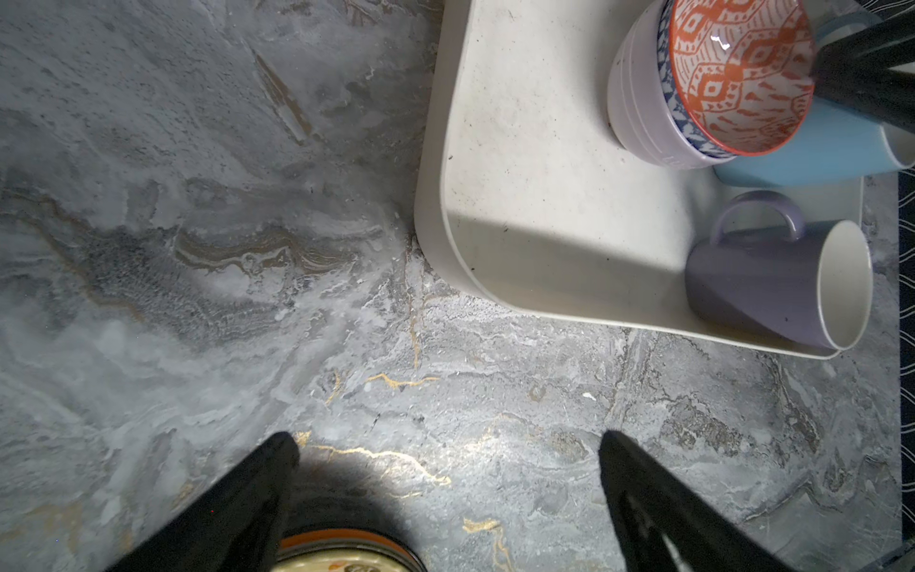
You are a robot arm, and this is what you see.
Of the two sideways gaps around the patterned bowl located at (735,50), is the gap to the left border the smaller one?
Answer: no
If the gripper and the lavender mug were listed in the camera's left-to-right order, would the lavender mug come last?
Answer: yes
